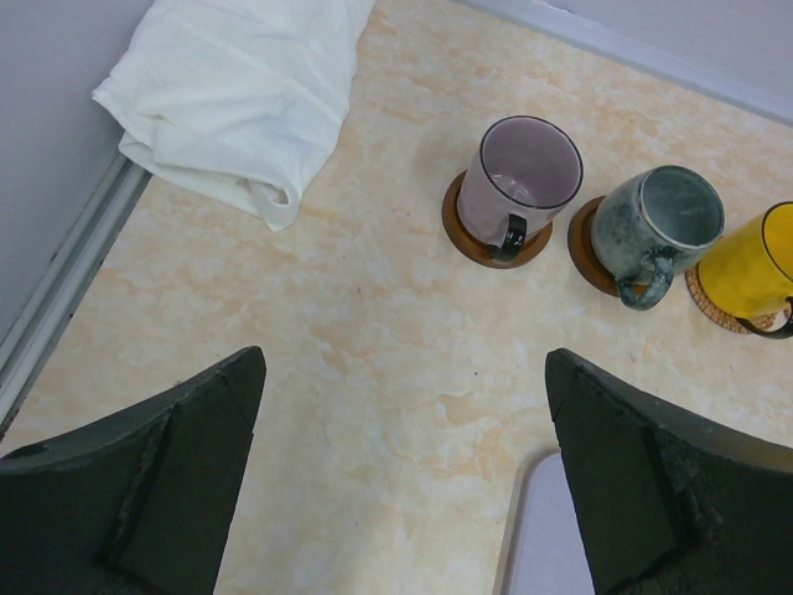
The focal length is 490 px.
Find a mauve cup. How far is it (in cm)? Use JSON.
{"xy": [524, 174], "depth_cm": 45.9}
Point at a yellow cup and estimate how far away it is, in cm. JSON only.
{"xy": [747, 269], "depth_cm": 42.5}
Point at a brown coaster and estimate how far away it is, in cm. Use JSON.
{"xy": [461, 238], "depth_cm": 45.2}
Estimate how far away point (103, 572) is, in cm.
7.4
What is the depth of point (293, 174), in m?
0.43
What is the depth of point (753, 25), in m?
0.53
